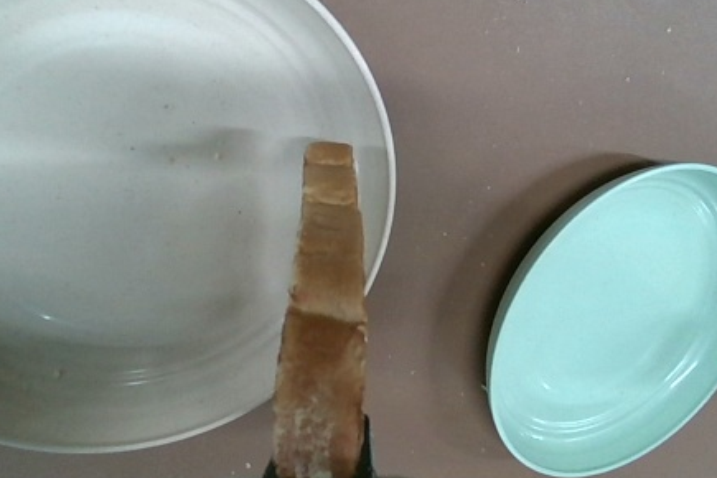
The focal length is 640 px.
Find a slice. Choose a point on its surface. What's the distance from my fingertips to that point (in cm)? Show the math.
Where the fingertips would meet: at (326, 451), depth ≈ 16.4 cm
Slice: at (323, 335), depth ≈ 13.8 cm
Ahead = object depth − fingertip depth = 13.8 − 16.4 = -2.6 cm
Right of the fingertips ≈ 0.1 cm
Down from the fingertips ≈ -3.5 cm
Straight-line distance = √(ahead² + right² + down²) = √((-2.6)² + 0.1² + (-3.5)²) = 4.4 cm
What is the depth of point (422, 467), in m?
0.370
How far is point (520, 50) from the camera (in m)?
0.296
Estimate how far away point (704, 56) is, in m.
0.343
